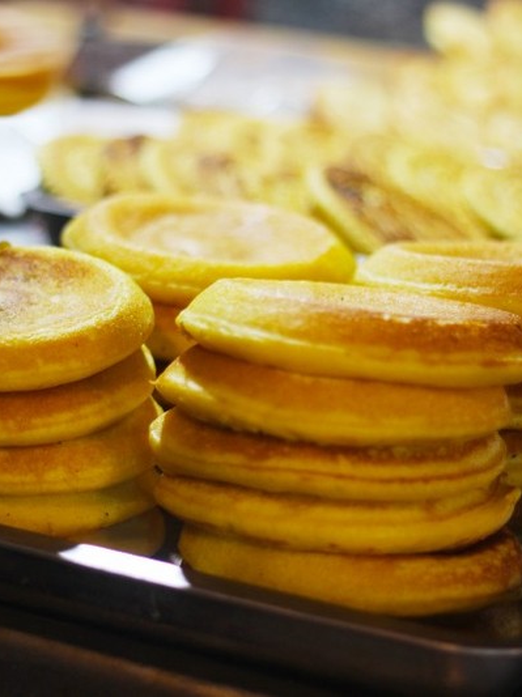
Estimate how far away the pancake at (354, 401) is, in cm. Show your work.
Opposite edges: (157, 381), (504, 428)
Physical span ≈ 10.1 cm
Span in the image = √((504 - 157)² + (428 - 381)²) = 350 px
Focal length ≈ 2510 px
Depth = focal length × physical span / span in the image = 2510 × 10.1 / 350 = 72.4 cm
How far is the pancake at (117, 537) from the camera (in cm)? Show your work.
Opposite edges: (78, 544), (161, 511)
Physical span ≈ 2.8 cm
Span in the image = √((161 - 78)² + (544 - 511)²) = 89 px
Depth = focal length × physical span / span in the image = 2510 × 2.8 / 89 = 79.0 cm
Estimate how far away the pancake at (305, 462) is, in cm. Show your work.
Opposite edges: (150, 447), (500, 476)
Physical span ≈ 10.2 cm
Span in the image = √((500 - 150)² + (476 - 447)²) = 351 px
Depth = focal length × physical span / span in the image = 2510 × 10.2 / 351 = 72.9 cm
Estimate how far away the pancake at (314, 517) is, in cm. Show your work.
Opposite edges: (156, 501), (512, 515)
Physical span ≈ 10.4 cm
Span in the image = √((512 - 156)² + (515 - 501)²) = 356 px
Depth = focal length × physical span / span in the image = 2510 × 10.4 / 356 = 73.3 cm
